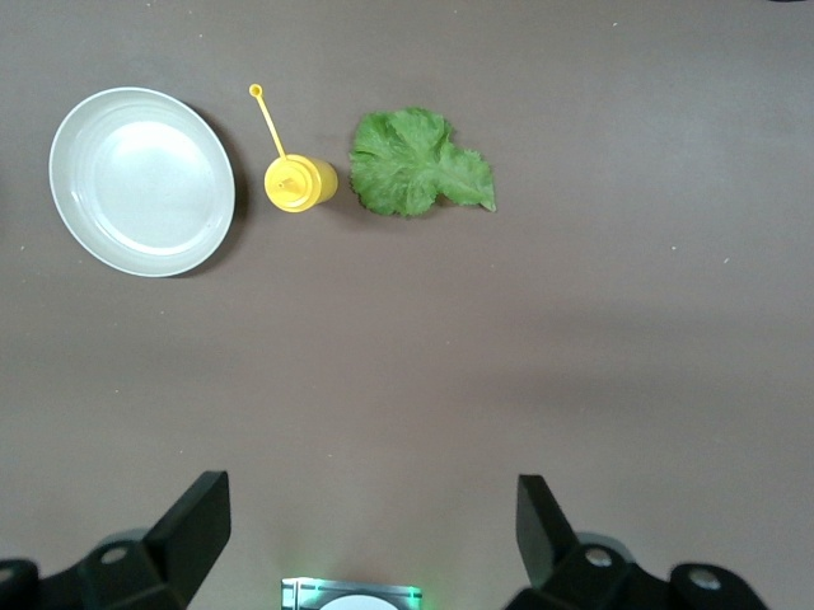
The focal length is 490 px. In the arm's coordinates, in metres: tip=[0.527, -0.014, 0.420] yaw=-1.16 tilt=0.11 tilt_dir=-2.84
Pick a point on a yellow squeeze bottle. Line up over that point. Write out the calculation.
Yellow squeeze bottle: pixel (300, 183)
Where the gripper would land: (401, 278)
Error right in the image ≈ -0.078 m
Error up in the image ≈ 0.106 m
Image right, in the arm's axes = (cos(yaw), sin(yaw)) = (cos(-1.16), sin(-1.16)) = (0.399, -0.917)
Image up, in the arm's axes = (-sin(yaw), cos(yaw)) = (0.917, 0.399)
Move = error right × image right + error up × image up = -0.078 × (0.399, -0.917) + 0.106 × (0.917, 0.399) = (0.066, 0.114) m
New position = tip + move = (0.527, -0.014) + (0.066, 0.114) = (0.593, 0.100) m
Distance to move = √(0.066² + 0.114²) = 0.132 m
Lined up to begin with (within 0.02 m)? 0.132 ≥ 0.02, so no
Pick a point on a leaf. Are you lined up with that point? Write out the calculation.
Leaf: pixel (405, 162)
Where the gripper would land: (401, 278)
Error right in the image ≈ 0.007 m
Error up in the image ≈ 0.131 m
Image right, in the arm's axes = (cos(yaw), sin(yaw)) = (cos(-1.16), sin(-1.16)) = (0.399, -0.917)
Image up, in the arm's axes = (-sin(yaw), cos(yaw)) = (0.917, 0.399)
Move = error right × image right + error up × image up = 0.007 × (0.399, -0.917) + 0.131 × (0.917, 0.399) = (0.123, 0.046) m
New position = tip + move = (0.527, -0.014) + (0.123, 0.046) = (0.650, 0.032) m
Distance to move = √(0.123² + 0.046²) = 0.131 m
Lined up (within 0.02 m)? 0.131 ≥ 0.02, so no
